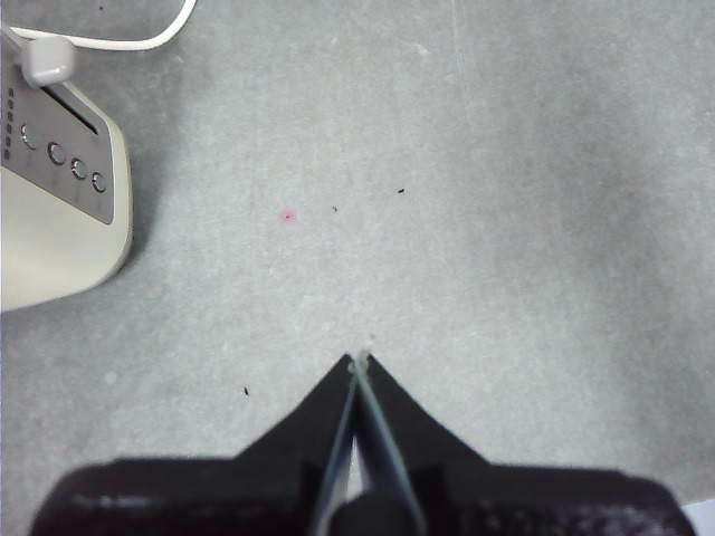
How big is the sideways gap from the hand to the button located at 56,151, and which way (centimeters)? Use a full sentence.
Lining my fingers up with the button located at 56,151 takes a sideways move of 18.2 cm to the left.

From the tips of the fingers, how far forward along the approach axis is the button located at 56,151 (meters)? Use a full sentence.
The gripper's remaining advance to be level with the button located at 56,151 is 0.188 m.

